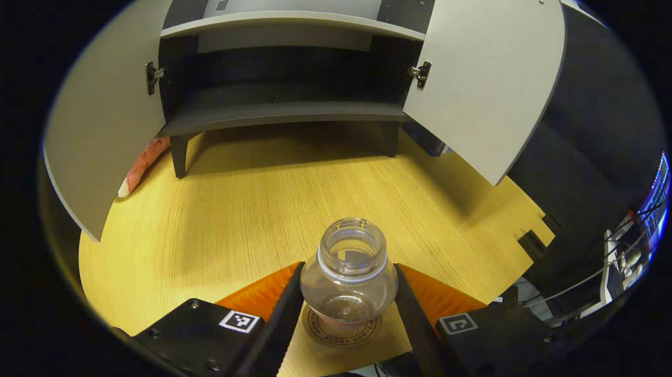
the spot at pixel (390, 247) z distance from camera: 0.263 m.
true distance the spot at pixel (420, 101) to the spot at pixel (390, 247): 0.263 m.
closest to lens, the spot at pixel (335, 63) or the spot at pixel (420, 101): The spot at pixel (420, 101).
